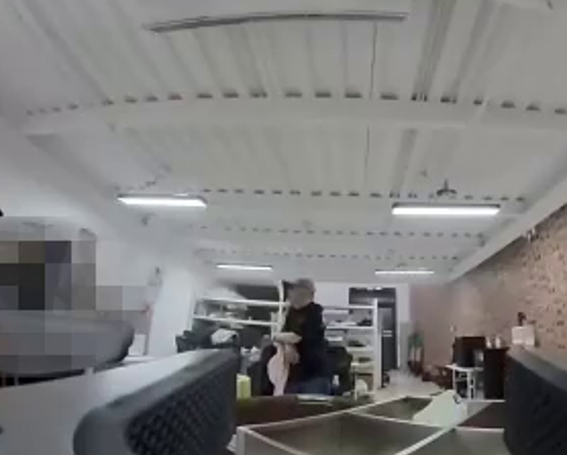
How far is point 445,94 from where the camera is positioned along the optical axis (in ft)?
6.470

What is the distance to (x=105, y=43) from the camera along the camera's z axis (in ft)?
6.768

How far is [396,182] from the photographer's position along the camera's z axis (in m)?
3.356

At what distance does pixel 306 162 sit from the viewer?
3.239 meters

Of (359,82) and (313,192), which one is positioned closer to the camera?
(359,82)

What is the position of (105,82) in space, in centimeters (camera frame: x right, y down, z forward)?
(-161.9, -119.6, 248.8)

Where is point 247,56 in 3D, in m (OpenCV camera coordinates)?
(-0.298, -1.187, 2.020)

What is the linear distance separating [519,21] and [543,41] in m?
0.270

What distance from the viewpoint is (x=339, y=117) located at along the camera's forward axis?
220.2 cm

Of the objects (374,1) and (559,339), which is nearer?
(374,1)

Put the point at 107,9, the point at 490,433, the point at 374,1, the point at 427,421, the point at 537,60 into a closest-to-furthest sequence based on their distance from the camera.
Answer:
1. the point at 490,433
2. the point at 427,421
3. the point at 374,1
4. the point at 537,60
5. the point at 107,9

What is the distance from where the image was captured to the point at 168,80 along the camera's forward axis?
93.69 inches

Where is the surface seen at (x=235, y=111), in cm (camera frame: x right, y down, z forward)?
(-41.1, -91.6, 241.8)

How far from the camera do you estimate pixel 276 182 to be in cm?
380.2

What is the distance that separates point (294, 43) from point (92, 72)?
1796 millimetres

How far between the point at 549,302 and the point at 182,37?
4302 millimetres

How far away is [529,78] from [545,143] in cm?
96.1

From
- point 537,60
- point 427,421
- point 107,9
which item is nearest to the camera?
point 427,421

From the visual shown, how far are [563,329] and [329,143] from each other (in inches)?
124.05

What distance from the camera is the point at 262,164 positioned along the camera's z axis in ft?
11.294

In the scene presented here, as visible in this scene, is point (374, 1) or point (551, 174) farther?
point (551, 174)

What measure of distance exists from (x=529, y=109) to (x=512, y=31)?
2.814 ft

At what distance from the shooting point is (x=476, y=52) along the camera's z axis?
154.1 centimetres
